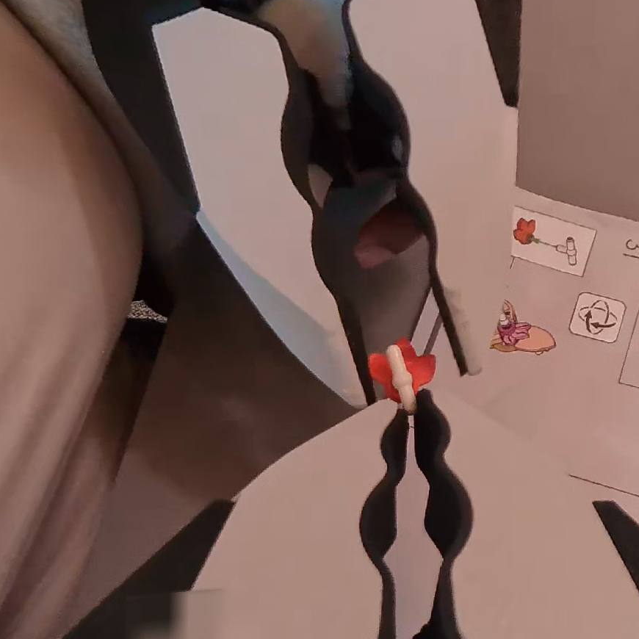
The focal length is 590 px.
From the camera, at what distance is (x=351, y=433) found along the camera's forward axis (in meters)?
0.109

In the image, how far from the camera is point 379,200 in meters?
0.227

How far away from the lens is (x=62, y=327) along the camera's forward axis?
198mm

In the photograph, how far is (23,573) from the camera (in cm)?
18.4

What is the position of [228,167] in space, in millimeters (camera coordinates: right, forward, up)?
(-18, 144, 31)

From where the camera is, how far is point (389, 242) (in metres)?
0.180

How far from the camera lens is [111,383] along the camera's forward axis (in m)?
0.225

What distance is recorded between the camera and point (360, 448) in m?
0.105

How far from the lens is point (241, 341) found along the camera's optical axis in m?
0.223

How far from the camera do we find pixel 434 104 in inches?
5.33
